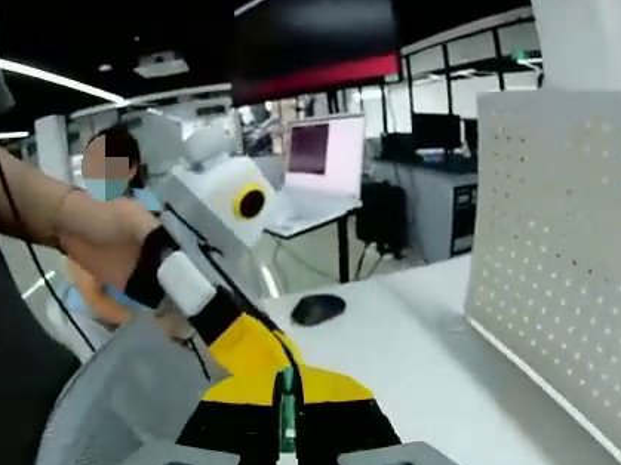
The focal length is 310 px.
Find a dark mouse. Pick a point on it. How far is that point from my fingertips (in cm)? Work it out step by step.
Where the fingertips would meet: pixel (313, 349), depth ≈ 12.8 cm
Dark mouse: pixel (313, 310), depth ≈ 53.1 cm
Ahead = object depth − fingertip depth = 53.1 − 12.8 = 40.3 cm
Right of the fingertips ≈ 3.4 cm
Down from the fingertips ≈ 9.9 cm
Straight-line distance = √(ahead² + right² + down²) = √(40.3² + 3.4² + 9.9²) = 41.6 cm
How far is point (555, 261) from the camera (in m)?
0.277
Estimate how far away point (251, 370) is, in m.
0.133
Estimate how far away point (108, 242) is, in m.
0.211
